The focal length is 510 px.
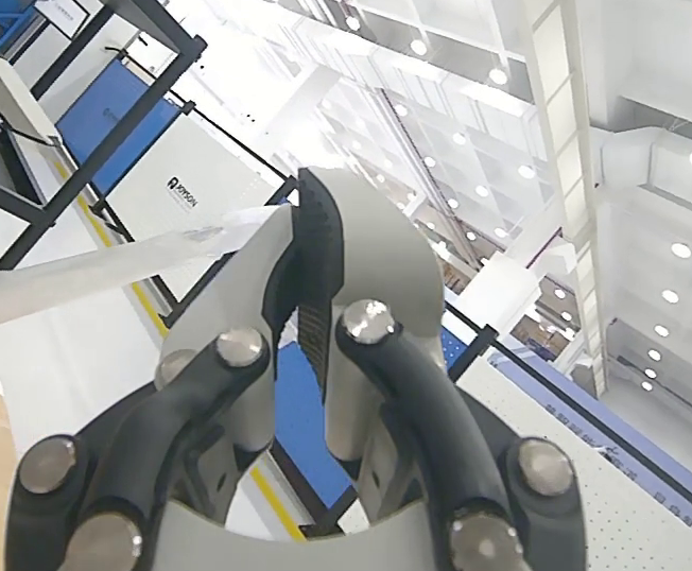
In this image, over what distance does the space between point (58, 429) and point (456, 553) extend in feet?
6.041

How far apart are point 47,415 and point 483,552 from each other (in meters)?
1.854

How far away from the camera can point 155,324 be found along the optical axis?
2.728m

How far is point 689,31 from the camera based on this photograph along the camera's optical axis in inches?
129.89

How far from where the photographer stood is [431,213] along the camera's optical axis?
6795mm

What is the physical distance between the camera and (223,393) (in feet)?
0.261

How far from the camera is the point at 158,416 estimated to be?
0.074 meters

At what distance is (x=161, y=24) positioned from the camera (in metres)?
0.668

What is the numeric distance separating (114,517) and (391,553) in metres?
0.032

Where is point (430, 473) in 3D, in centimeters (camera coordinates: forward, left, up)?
(7.3, -1.0, -2.5)

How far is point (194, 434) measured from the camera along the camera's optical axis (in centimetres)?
7.6

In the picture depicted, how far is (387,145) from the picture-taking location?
21.134 feet

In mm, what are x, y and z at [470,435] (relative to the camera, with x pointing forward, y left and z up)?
(75, -16, -21)

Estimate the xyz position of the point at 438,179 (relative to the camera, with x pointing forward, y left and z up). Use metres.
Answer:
(6.716, -1.182, 1.267)

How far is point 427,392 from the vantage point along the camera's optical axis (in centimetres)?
8.1
